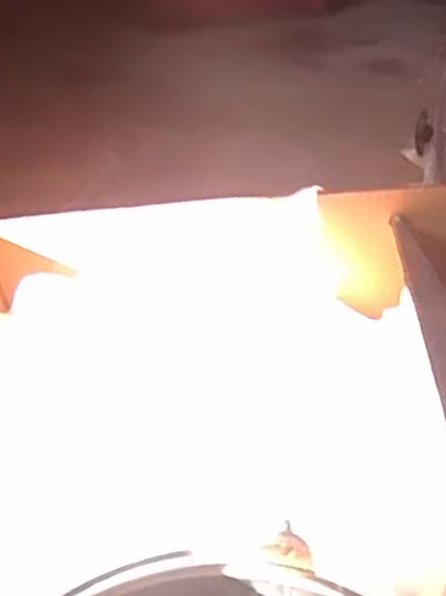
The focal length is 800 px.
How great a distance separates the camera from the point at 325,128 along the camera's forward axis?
1598 millimetres

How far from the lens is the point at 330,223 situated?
27.16 inches

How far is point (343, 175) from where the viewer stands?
1.60 metres

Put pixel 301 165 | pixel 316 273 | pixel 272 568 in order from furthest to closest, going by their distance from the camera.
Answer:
pixel 301 165 → pixel 316 273 → pixel 272 568

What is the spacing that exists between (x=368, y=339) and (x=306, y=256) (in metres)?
0.09

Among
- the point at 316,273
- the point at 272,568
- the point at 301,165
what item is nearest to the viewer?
the point at 272,568

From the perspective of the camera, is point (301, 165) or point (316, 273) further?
point (301, 165)

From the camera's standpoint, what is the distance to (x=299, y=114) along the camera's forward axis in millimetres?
1624

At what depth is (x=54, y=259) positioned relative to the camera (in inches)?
28.70

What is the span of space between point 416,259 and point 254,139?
89.9cm

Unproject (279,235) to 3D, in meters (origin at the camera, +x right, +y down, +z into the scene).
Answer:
(0.050, -0.056, 0.701)

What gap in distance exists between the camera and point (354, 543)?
2.384 feet

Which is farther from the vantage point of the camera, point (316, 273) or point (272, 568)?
point (316, 273)

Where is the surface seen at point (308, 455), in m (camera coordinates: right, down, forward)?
(0.080, 0.145, 0.750)

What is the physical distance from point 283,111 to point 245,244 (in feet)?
3.15

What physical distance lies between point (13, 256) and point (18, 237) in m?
0.03

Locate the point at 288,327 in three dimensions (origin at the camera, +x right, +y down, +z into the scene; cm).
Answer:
(6.0, 2.6, 73.2)

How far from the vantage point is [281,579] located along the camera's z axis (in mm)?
471

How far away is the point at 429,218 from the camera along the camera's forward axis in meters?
0.70

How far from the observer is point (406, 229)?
27.75 inches

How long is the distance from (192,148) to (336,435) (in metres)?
0.97

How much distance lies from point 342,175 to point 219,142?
0.26 metres
